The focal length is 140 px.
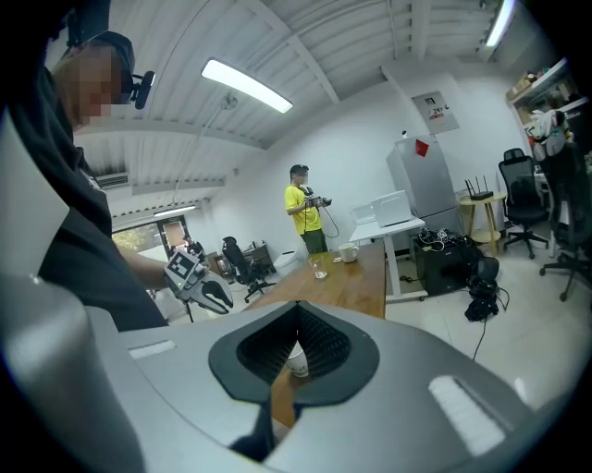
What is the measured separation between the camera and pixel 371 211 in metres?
1.493

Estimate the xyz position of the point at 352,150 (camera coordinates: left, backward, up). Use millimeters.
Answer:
(-849, -1893, 1268)

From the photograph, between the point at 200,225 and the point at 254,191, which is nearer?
the point at 254,191

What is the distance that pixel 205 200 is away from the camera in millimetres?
4439

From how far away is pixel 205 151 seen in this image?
2229 mm

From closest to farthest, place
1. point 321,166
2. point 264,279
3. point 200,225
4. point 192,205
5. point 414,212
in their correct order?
point 414,212 < point 321,166 < point 264,279 < point 192,205 < point 200,225

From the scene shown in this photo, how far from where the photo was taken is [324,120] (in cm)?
198.0

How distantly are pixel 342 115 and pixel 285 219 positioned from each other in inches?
86.29

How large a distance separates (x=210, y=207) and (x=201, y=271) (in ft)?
17.361

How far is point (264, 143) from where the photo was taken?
8.855ft

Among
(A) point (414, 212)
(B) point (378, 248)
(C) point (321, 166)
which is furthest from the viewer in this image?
(C) point (321, 166)

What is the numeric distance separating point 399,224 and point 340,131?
179.8cm

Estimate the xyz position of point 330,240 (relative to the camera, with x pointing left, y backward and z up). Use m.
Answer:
(-0.593, -2.475, -0.151)

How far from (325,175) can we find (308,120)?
3.555 feet

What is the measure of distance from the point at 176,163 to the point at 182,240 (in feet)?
9.491

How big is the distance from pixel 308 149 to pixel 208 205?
4143 mm

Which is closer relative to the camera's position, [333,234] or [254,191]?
[333,234]

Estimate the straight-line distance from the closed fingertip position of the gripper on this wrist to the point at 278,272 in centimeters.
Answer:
248.3

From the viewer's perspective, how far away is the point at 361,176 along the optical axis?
1941mm

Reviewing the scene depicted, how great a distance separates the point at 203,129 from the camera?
1.448 metres

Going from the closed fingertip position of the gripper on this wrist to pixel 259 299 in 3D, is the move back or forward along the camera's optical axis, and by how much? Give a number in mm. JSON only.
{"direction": "forward", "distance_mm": 570}

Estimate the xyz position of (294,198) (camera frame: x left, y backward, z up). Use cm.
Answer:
(3.8, -168.0, 41.8)

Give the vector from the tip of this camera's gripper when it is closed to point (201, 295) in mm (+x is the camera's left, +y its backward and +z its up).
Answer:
(230, -181, -102)

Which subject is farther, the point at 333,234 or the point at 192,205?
the point at 192,205

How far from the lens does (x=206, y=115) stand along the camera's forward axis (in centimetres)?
145.3

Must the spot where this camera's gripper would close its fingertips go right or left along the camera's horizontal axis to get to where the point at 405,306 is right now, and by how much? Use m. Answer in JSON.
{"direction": "right", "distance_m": 1.011}

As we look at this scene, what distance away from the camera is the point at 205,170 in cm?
286.4
